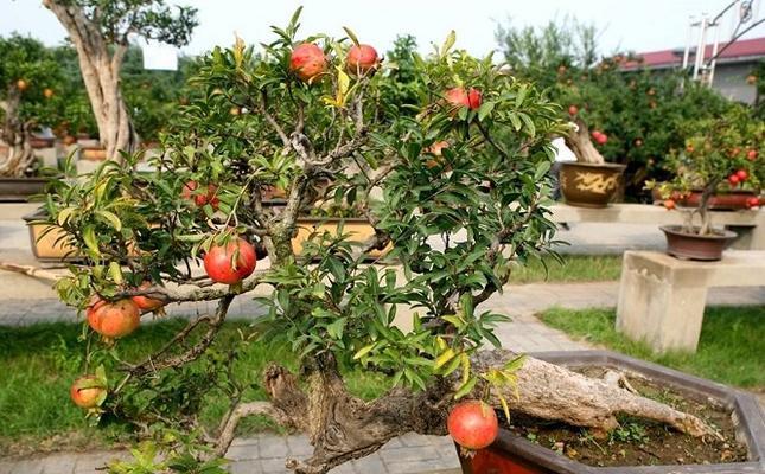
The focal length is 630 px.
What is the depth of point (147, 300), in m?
1.52
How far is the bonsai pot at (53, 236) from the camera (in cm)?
352.0
